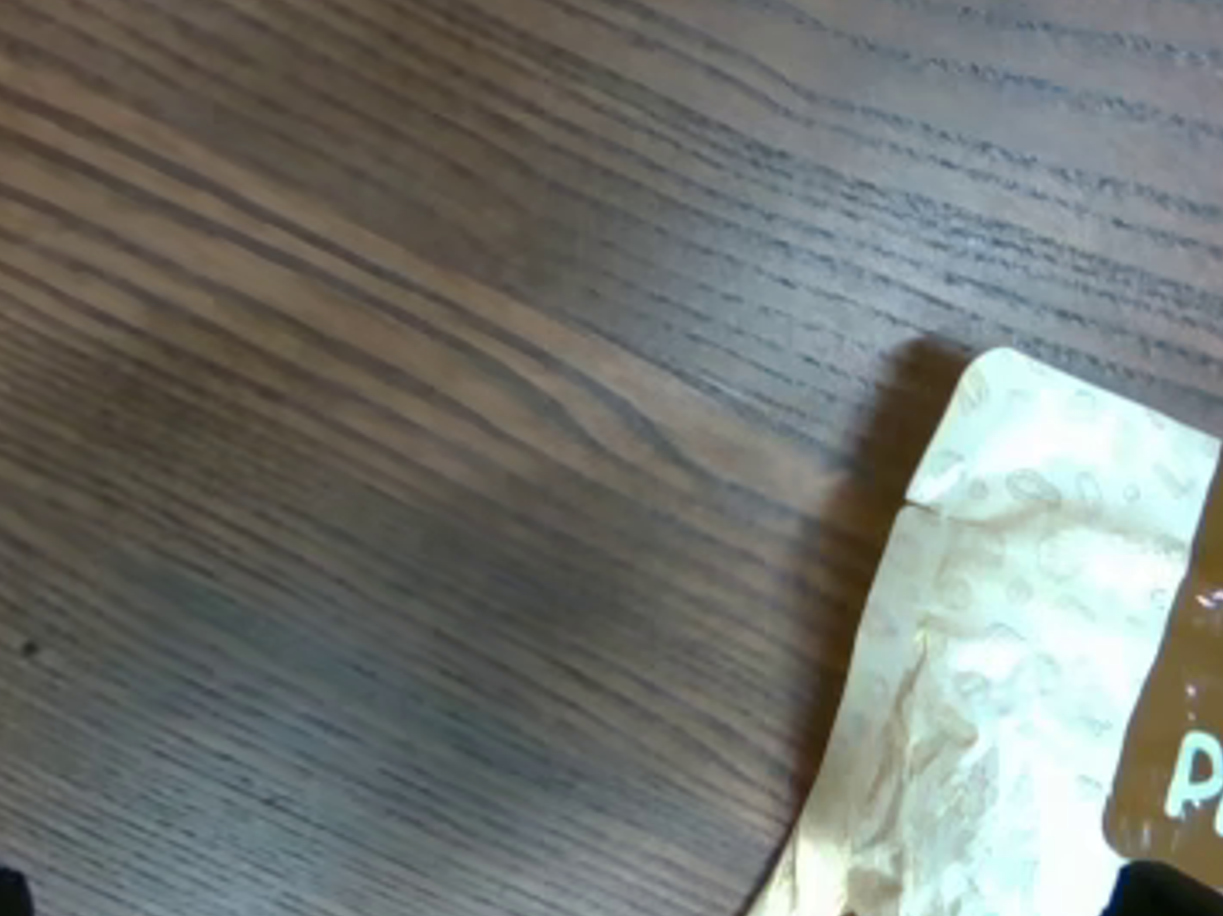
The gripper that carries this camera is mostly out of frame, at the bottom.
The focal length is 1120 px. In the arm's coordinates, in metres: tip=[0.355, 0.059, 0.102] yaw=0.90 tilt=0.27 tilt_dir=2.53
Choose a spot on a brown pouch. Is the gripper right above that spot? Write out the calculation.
Brown pouch: at (1190, 680)
Where the gripper would land: (553, 590)
Gap right in the image ≈ 0.100 m
Gap up in the image ≈ -0.005 m
Image right, in the arm's axes = (cos(yaw), sin(yaw)) = (cos(0.90), sin(0.90)) = (0.622, 0.783)
Image up, in the arm's axes = (-sin(yaw), cos(yaw)) = (-0.783, 0.622)
Move = gap right * image right + gap up * image up = 0.100 * (0.622, 0.783) + (-0.005) * (-0.783, 0.622) = (0.066, 0.075) m
Goal = tip + move = (0.355, 0.059) + (0.066, 0.075) = (0.421, 0.134) m
Length of the move = sqrt(0.066^2 + 0.075^2) = 0.100 m
Lined up (within 0.02 m)? 0.100 >= 0.02, so no
